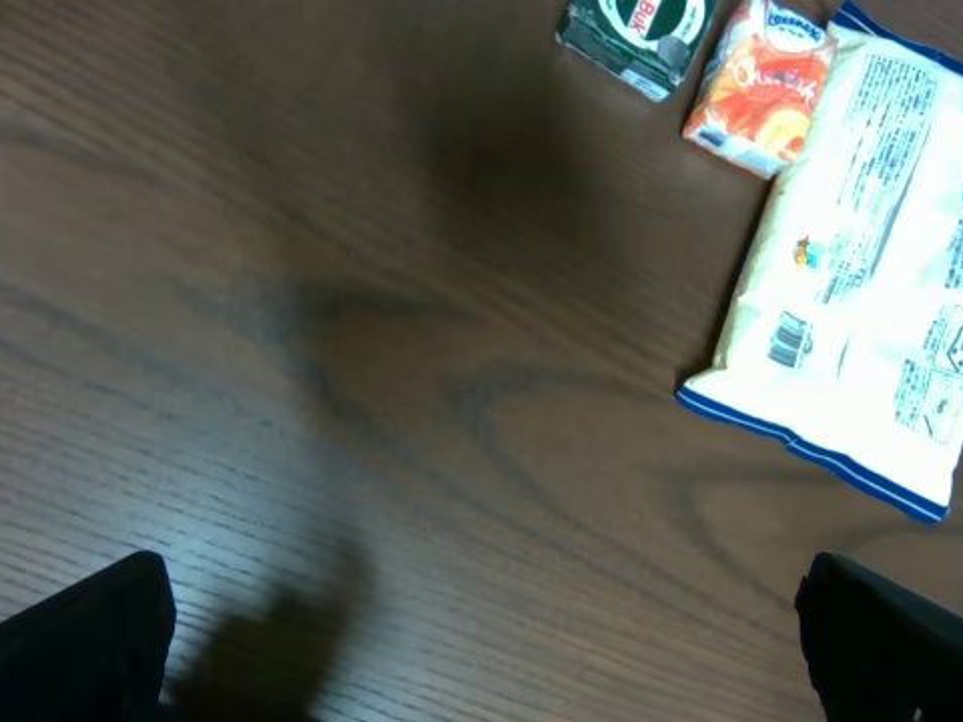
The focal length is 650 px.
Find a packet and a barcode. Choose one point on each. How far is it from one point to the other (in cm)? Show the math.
Packet: at (767, 69), depth ≈ 30.1 cm
Barcode: at (789, 339), depth ≈ 29.5 cm
Gap in the image plane ≈ 12.6 cm
Depth gap = 30.1 - 29.5 = 0.6 cm
Distance = √(gap in the image plane² + depth gap²) = √(12.6² + 0.6²) = 12.6 cm
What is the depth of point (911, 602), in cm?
7.6
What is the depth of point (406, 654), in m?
0.274
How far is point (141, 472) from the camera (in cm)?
25.3
